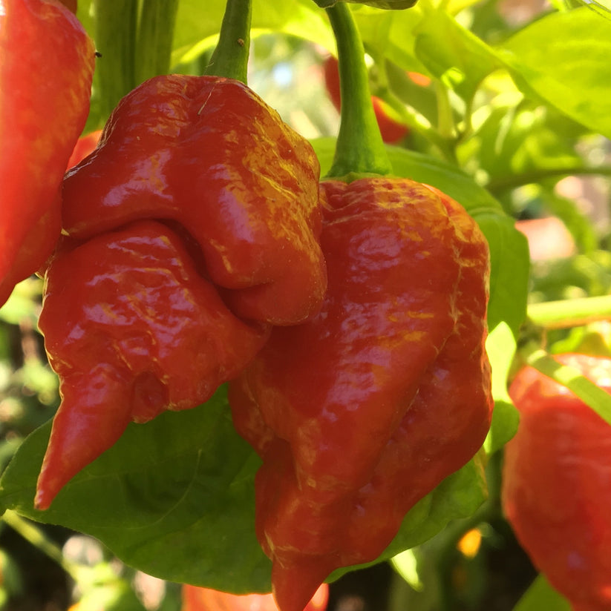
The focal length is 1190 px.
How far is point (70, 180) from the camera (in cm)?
15.6
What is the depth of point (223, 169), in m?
0.155
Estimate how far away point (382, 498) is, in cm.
17.9
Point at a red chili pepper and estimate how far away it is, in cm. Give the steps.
Pixel: (223, 242)
Edges: (45, 506), (256, 96)
Apparent size = sqrt((256 - 45)^2 + (506 - 96)^2) = 461 px
Physical size: about 6.0 cm
Depth = focal length * physical size / apparent size = 1190 * 6.0 / 461 = 15.5 cm
